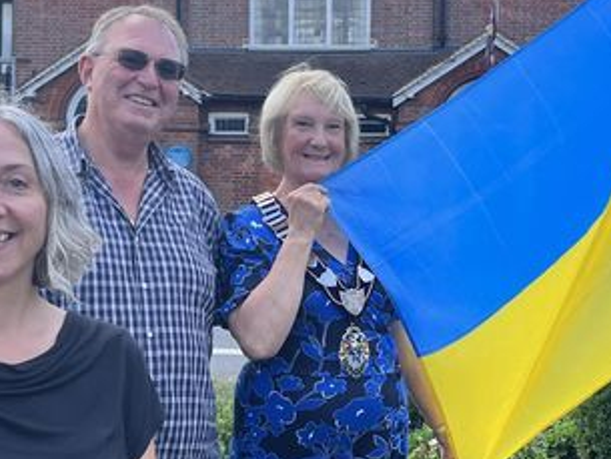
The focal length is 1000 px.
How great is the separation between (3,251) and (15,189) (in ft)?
0.44

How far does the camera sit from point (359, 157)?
3114 millimetres

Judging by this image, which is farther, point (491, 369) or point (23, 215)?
point (491, 369)

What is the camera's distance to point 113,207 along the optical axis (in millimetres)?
2563

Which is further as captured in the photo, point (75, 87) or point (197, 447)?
point (75, 87)

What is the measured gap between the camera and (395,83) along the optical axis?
2226 centimetres

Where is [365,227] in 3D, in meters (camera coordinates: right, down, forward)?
(0.18, -0.01, 3.00)

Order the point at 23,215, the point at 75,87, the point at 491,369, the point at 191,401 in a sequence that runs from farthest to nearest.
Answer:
the point at 75,87 → the point at 491,369 → the point at 191,401 → the point at 23,215

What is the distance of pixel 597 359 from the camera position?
3.08m

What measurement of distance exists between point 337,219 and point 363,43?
21.4 metres

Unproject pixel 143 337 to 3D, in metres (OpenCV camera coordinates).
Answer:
(-0.40, 0.27, 2.47)

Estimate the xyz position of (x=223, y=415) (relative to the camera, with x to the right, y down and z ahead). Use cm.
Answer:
(-51, 115, 618)

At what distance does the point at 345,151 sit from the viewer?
3.00 meters

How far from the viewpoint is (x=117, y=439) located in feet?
6.69

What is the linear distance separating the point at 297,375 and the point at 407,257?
1.89ft

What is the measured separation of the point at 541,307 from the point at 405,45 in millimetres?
21128

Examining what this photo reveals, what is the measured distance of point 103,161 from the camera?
2.63 m

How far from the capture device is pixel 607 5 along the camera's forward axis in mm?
3253

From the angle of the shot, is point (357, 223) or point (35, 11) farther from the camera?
point (35, 11)

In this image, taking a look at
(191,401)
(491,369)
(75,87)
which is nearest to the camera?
(191,401)

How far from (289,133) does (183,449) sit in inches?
37.4

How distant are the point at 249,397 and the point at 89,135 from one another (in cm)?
84

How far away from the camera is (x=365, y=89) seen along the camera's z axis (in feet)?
72.4
